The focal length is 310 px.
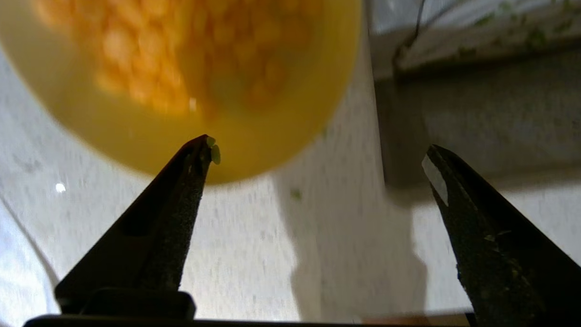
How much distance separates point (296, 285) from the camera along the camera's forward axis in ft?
0.746

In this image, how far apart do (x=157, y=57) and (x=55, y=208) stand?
0.557 feet

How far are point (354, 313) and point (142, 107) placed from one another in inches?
7.91

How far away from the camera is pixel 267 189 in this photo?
19.8cm

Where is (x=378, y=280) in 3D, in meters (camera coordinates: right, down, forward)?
(0.062, 0.081, 0.215)

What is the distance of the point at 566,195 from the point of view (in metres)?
0.185

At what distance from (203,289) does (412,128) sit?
19.7 centimetres

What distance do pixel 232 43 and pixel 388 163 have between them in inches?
4.37

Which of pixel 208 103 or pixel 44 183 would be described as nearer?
pixel 208 103

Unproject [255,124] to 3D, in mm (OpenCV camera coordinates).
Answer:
(-17, -19, 153)

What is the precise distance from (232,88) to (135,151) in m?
0.054

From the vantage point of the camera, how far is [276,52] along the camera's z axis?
140 millimetres

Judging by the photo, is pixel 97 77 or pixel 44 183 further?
pixel 44 183

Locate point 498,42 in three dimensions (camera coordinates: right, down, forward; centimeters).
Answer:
(10.6, -6.1, 15.5)

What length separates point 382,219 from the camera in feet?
0.644

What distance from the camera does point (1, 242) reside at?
0.253 m

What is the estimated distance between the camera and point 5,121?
202 mm

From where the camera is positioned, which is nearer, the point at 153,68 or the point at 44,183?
the point at 153,68

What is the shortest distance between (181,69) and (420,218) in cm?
16.2

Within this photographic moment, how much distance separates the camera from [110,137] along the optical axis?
0.459ft

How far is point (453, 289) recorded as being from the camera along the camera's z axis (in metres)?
0.210
